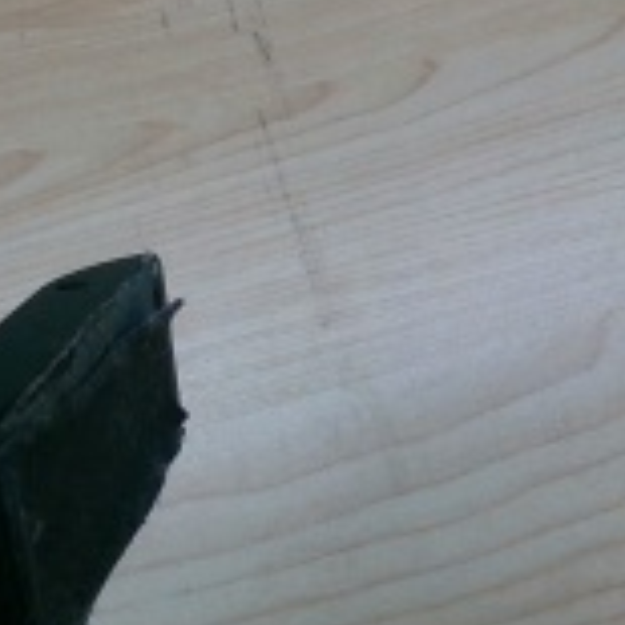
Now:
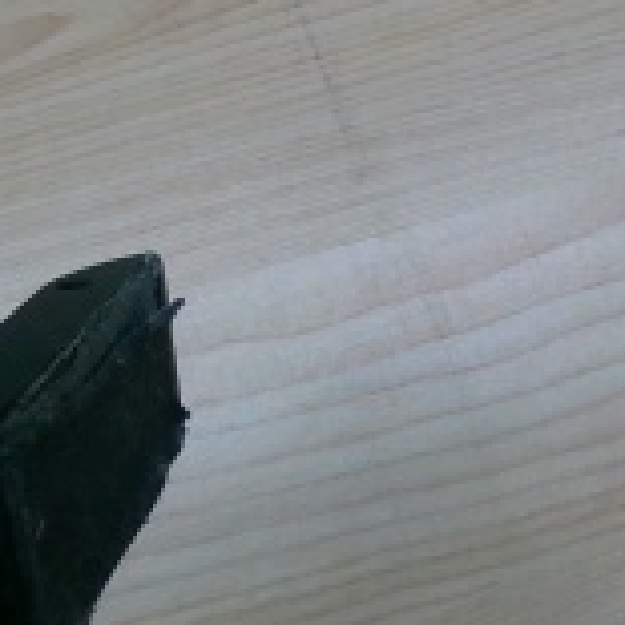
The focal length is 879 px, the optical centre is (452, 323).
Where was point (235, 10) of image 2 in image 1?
[207, 147]
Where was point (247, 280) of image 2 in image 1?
[209, 432]
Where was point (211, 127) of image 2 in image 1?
[179, 269]
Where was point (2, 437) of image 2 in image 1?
on the gripper
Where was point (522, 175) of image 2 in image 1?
[486, 321]
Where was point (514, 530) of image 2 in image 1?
out of view
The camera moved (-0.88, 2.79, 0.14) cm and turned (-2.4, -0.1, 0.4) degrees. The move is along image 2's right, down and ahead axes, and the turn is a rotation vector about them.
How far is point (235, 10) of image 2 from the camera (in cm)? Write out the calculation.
Same point in image 1: (207, 147)
Lens distortion: small
With the camera's turn undone = (207, 147) rotated by (2.4, 0.1, -0.4) degrees = (205, 110)
Shift in y = 110 - 10 = 100 px
Pixels from centre = 110 - 323 = -213 px
Depth = (focal length * move down - pixels from centre * move ahead) / shift = (879 * 2.79 - (-213) * 0.14) / 100 = (2452.41 - (-29.82)) / 100 = 2482.23 / 100 = 24.8 cm
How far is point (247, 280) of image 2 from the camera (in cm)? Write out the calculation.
Same point in image 1: (209, 432)
Lens distortion: small
With the camera's turn undone = (209, 432) rotated by (2.4, 0.1, -0.4) degrees = (212, 396)
Shift in y = 396 - 280 = 116 px
Pixels from centre = 396 - 323 = 73 px
Depth = (focal length * move down - pixels from centre * move ahead) / shift = (879 * 2.79 - 73 * 0.14) / 116 = (2452.41 - 10.22) / 116 = 2442.19 / 116 = 21.1 cm
